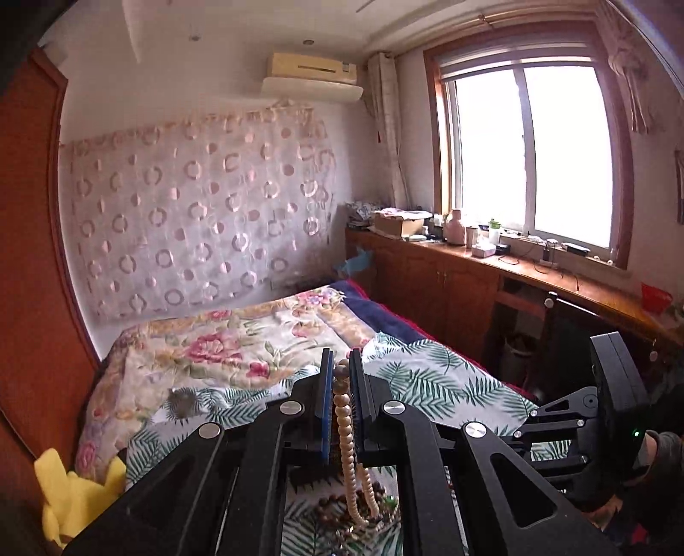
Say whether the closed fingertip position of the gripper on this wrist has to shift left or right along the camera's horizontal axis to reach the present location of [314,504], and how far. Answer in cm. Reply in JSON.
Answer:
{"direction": "left", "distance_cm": 3.5}

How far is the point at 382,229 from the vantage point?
2.038 metres

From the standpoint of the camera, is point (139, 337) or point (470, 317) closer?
point (139, 337)

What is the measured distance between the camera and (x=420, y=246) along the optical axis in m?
1.694

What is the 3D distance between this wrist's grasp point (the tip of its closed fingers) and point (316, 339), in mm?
1046

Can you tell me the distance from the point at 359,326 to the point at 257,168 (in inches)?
59.09

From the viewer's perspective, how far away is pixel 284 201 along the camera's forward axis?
2.057 metres

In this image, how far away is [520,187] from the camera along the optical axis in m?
1.408

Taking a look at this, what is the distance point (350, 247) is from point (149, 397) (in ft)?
6.692

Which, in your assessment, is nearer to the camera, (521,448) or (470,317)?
(521,448)

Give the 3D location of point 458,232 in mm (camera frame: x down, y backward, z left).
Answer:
(-399, -1647, -797)

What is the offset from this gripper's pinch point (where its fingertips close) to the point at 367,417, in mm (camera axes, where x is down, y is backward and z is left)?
(5, 54, -9)

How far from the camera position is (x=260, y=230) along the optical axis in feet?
6.700

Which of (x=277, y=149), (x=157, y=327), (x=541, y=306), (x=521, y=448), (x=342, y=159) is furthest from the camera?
(x=342, y=159)

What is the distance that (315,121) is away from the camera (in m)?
1.946

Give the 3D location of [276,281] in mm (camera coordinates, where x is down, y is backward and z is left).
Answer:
(-87, -2249, 568)

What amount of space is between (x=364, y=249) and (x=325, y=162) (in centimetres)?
85.3

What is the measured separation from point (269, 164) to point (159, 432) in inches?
79.94

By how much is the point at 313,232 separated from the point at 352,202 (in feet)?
1.588

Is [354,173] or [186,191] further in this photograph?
[354,173]

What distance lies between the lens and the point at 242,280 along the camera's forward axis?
6.876 feet

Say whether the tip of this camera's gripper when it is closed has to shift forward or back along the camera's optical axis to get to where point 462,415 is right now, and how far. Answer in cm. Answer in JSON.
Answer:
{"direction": "forward", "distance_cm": 24.9}

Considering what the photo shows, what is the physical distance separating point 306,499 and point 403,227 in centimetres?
179.9

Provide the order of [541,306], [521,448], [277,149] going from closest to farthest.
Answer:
[521,448] < [541,306] < [277,149]

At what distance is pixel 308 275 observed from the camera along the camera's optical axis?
2.351 m

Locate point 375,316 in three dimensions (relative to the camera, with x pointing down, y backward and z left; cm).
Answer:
(13.0, -132.9, -17.5)

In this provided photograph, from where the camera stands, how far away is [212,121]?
154.5 cm
